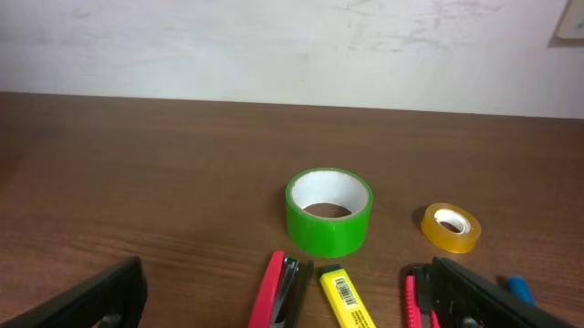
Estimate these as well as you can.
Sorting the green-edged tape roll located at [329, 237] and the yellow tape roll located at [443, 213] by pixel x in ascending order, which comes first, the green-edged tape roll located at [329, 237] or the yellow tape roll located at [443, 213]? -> The green-edged tape roll
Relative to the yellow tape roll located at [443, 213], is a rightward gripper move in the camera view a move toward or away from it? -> Toward
